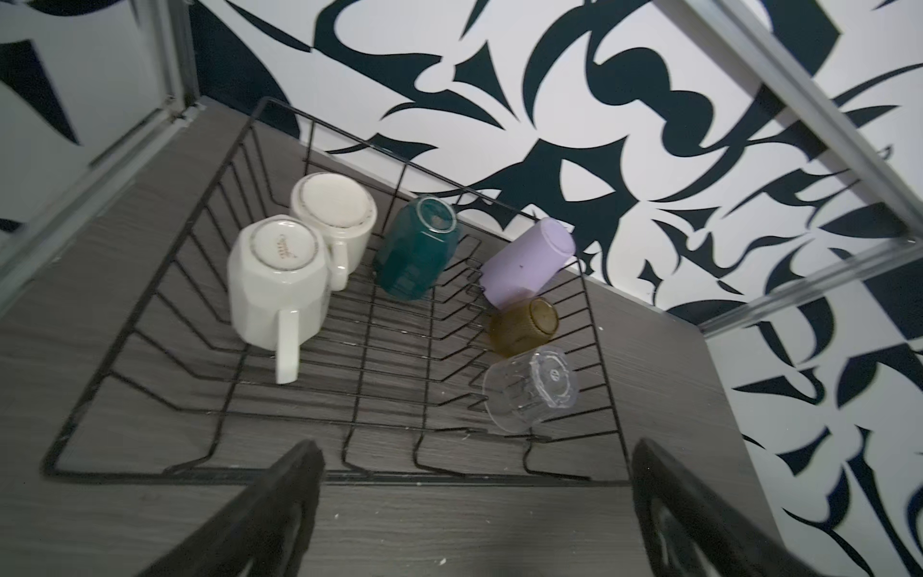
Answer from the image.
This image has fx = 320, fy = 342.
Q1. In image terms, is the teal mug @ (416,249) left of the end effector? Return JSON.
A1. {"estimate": true}

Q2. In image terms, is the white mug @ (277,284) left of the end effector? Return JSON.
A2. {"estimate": true}

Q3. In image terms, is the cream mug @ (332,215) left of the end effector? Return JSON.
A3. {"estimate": true}

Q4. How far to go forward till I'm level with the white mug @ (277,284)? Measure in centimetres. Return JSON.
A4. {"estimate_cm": 14.5}

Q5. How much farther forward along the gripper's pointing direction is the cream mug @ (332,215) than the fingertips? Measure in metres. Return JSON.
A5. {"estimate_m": 0.244}

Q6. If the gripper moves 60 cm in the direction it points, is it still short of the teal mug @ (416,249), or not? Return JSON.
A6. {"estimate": false}

